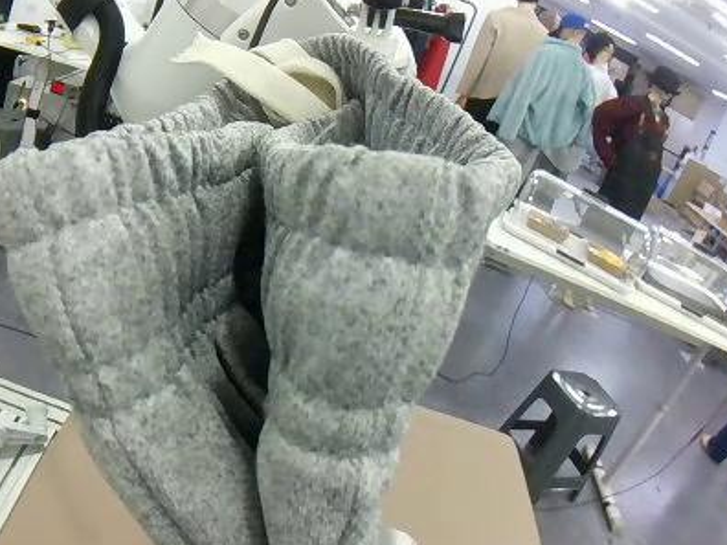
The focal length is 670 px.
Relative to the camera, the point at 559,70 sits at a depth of 3647 millimeters.
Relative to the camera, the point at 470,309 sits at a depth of 3590 millimeters.
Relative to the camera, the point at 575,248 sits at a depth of 1934 millimeters.
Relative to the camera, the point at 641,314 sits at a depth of 1841 millimeters.
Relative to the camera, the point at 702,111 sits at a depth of 5889 millimeters.
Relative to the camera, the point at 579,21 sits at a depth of 3601 millimeters.
